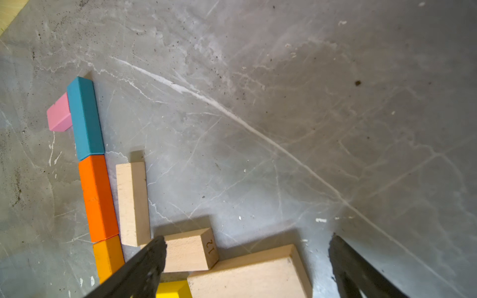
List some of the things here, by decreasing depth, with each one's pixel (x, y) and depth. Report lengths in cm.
pink block: [59, 118]; 22.0 cm
blue block: [87, 133]; 19.5 cm
orange block: [100, 213]; 18.7 cm
wooden block: [108, 253]; 18.3 cm
wooden block: [134, 221]; 16.1 cm
wooden block: [196, 250]; 13.3 cm
wooden block: [280, 272]; 10.6 cm

